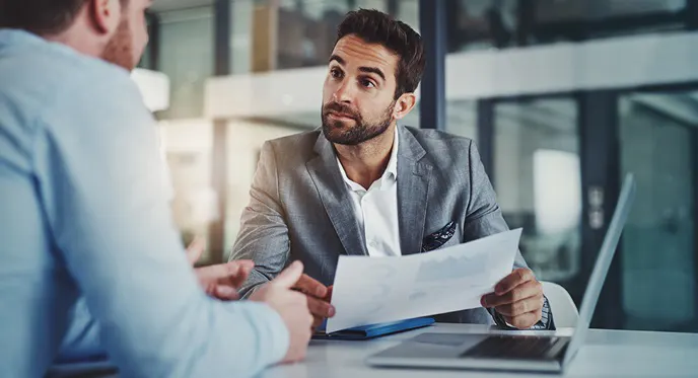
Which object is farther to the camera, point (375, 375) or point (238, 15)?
point (238, 15)

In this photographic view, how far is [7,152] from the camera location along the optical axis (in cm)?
82

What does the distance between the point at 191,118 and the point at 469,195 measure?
17.7ft

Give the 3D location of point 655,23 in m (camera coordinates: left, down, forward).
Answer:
(-2.07, -1.11, 4.70)

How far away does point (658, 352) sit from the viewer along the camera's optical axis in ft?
3.86

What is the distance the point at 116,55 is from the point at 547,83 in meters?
4.49

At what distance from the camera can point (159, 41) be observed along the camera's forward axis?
735 cm

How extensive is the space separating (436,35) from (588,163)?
213 centimetres

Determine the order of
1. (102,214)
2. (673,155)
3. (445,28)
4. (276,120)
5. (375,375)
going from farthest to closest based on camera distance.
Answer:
(276,120) > (673,155) > (445,28) > (375,375) > (102,214)

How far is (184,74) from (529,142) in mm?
3789

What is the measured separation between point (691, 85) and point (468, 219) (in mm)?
3169

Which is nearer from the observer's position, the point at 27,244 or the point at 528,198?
the point at 27,244

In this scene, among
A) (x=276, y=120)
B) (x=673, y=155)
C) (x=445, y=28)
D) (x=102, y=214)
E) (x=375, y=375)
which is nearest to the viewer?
(x=102, y=214)

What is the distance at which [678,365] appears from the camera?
1060mm

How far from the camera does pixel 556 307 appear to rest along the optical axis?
1.95 metres

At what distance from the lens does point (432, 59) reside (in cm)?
317

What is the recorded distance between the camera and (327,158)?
217 centimetres

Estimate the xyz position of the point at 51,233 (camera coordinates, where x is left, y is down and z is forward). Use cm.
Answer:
(37, 6, 86)

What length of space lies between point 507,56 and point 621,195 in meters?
4.33

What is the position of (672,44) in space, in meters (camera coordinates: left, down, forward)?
(-2.15, -0.97, 4.65)

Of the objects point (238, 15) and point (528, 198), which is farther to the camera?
point (238, 15)

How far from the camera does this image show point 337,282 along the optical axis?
1207 millimetres

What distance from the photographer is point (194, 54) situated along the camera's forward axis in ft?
23.8
